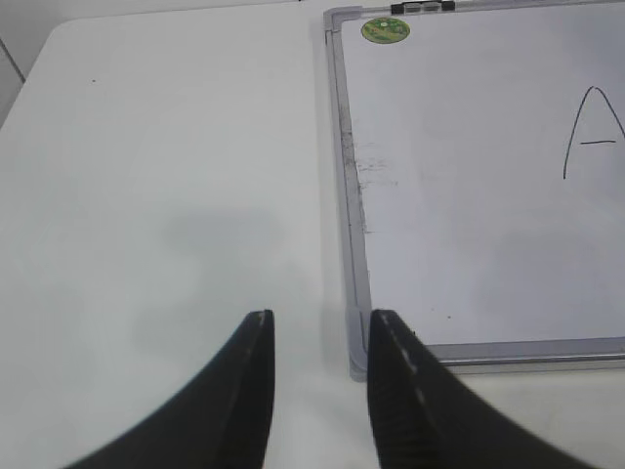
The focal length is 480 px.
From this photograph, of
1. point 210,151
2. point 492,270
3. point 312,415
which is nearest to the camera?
point 312,415

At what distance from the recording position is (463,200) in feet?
1.262

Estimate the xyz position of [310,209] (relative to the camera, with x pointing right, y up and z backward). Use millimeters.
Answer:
(-2, 7, -396)

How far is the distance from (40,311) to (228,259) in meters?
0.138

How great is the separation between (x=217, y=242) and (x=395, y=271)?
0.462 ft

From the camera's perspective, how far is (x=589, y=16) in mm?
541

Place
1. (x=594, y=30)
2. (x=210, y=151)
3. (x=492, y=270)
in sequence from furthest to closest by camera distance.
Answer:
1. (x=594, y=30)
2. (x=210, y=151)
3. (x=492, y=270)

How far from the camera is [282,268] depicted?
0.362 metres

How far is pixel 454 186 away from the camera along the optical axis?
15.58 inches

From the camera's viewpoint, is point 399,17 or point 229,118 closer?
point 229,118

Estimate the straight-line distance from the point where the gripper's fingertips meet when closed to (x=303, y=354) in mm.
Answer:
206

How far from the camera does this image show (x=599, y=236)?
14.03 inches

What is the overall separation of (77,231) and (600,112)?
468 mm

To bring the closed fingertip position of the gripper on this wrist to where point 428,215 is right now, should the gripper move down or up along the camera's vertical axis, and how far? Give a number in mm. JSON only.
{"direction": "up", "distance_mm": 38}

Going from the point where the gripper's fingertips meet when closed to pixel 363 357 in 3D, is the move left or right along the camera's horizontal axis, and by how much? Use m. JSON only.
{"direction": "right", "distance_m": 0.030}

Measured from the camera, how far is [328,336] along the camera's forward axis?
324 mm

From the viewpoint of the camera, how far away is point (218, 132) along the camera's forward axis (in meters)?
0.462

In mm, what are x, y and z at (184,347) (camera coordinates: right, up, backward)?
(-87, -87, -326)

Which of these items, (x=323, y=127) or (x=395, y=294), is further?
(x=323, y=127)

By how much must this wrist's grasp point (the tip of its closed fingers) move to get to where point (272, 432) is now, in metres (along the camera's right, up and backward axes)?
(-0.026, -0.092, -0.167)

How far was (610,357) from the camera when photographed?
29.7 cm

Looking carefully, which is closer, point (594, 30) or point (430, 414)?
point (430, 414)

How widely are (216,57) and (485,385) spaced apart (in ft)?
1.411

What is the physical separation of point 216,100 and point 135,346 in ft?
0.871

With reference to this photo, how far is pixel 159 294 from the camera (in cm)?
35.4

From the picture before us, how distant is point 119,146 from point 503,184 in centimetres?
34.6

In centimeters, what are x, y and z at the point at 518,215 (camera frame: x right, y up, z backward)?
(15.8, 0.2, -37.3)
